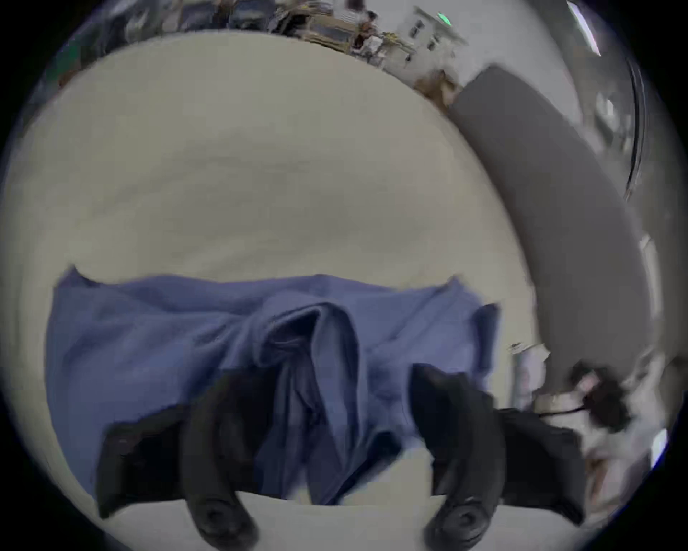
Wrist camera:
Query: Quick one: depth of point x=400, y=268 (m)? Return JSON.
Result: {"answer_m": 0.201}
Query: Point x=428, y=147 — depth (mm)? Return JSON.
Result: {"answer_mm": 377}
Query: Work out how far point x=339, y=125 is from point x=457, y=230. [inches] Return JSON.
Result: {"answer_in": 9.7}
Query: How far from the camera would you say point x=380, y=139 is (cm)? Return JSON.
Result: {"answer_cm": 27.6}
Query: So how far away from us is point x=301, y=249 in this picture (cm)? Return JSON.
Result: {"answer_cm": 15.2}
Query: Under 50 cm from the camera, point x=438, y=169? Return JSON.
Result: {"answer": true}
